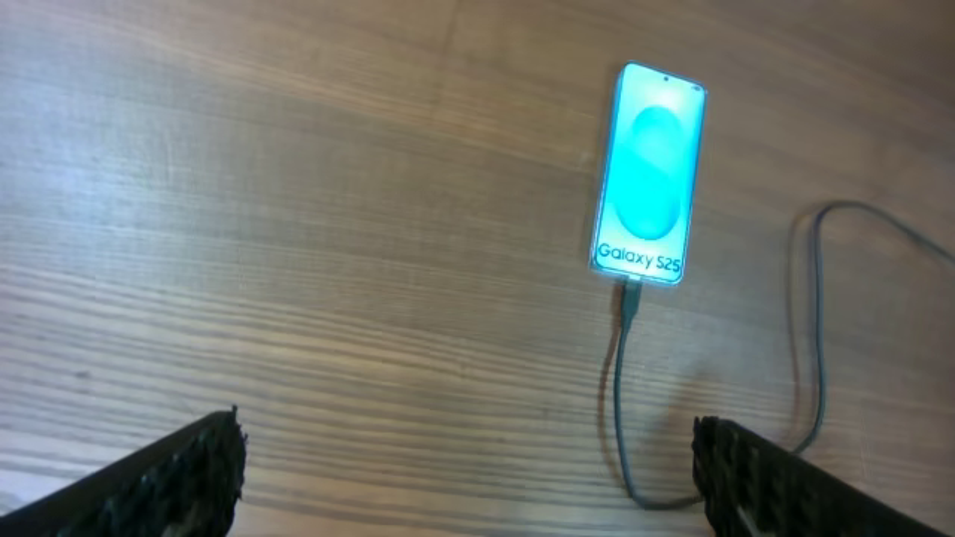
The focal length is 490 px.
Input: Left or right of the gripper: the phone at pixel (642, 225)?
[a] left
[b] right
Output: b
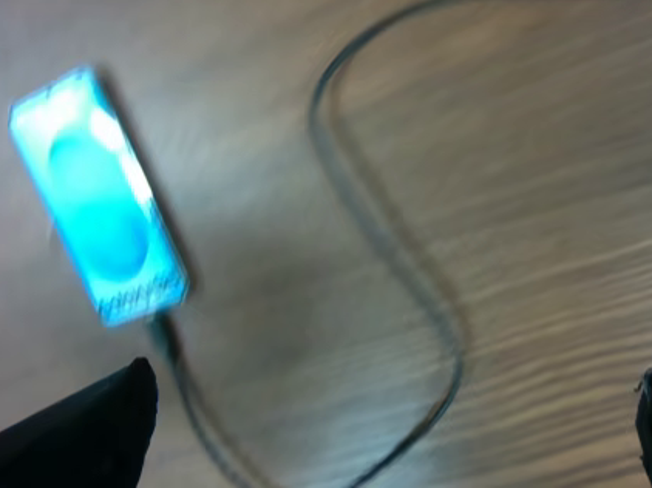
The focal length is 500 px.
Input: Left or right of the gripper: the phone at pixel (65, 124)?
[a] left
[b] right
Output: a
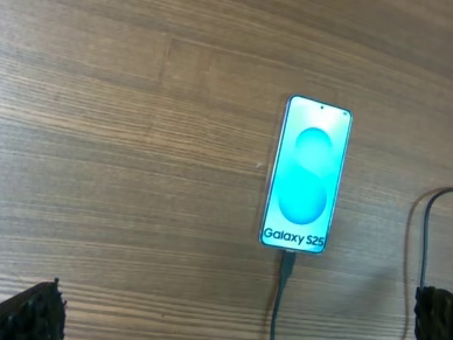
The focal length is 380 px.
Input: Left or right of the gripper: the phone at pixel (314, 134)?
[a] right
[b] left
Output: a
